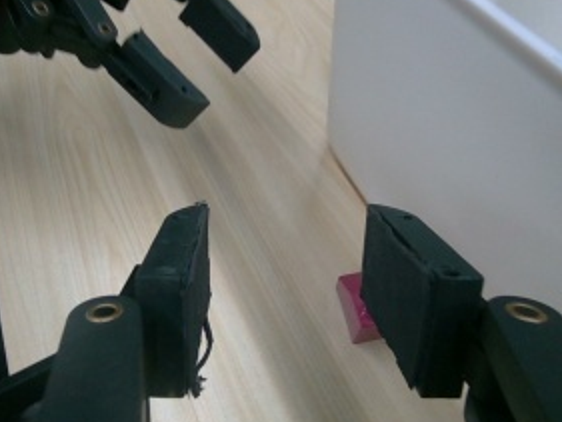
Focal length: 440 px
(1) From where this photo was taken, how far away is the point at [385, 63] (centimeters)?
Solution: 17.3 cm
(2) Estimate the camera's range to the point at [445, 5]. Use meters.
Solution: 0.128 m
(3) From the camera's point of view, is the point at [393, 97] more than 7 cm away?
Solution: yes
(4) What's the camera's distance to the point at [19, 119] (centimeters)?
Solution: 30.0 cm
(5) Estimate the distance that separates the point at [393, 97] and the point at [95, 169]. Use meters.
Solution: 0.194 m
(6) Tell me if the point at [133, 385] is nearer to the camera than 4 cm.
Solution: no
